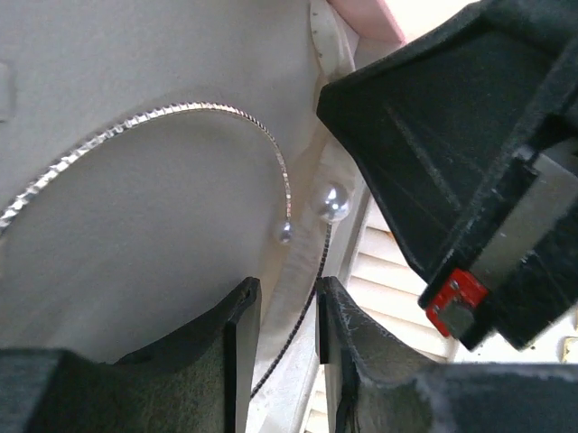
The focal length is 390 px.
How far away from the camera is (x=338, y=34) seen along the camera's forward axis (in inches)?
5.34

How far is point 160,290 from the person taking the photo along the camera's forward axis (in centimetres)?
10.6

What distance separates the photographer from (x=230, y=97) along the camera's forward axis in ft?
0.361

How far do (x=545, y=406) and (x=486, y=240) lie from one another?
0.044 metres

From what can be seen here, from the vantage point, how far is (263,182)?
0.136 metres

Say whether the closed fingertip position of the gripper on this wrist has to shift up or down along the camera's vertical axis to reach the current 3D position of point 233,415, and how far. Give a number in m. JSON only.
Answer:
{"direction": "down", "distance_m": 0.020}

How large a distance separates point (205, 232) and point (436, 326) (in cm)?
6.9

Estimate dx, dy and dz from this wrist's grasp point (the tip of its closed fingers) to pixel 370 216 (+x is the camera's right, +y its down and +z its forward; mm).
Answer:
(52, -27, 105)

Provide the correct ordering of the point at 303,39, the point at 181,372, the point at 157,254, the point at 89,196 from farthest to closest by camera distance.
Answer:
the point at 303,39
the point at 157,254
the point at 89,196
the point at 181,372

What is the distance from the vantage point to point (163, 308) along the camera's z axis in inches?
4.28

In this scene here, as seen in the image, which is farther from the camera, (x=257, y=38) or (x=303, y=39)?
(x=303, y=39)

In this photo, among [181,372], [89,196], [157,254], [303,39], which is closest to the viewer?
[181,372]

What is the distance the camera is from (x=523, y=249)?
6.2cm

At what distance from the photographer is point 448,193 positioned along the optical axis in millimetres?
95

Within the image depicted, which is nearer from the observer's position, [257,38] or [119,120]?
[119,120]

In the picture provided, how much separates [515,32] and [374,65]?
4.6cm

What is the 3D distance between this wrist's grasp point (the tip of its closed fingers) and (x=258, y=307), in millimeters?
24

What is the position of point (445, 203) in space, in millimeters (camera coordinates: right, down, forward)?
(40, -3, 97)

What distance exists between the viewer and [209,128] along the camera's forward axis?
10.6 cm

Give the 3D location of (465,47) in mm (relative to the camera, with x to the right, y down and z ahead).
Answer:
(38, -36, 81)

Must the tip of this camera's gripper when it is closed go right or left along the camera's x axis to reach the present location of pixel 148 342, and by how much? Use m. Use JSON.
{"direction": "left", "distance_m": 0.040}

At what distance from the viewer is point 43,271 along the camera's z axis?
77 mm

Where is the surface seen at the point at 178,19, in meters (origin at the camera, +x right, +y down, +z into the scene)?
(-0.025, -0.044, 0.089)

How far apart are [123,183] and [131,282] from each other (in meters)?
0.025

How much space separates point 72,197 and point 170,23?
0.141 ft

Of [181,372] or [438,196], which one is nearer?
[181,372]

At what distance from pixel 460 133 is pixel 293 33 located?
0.068 meters
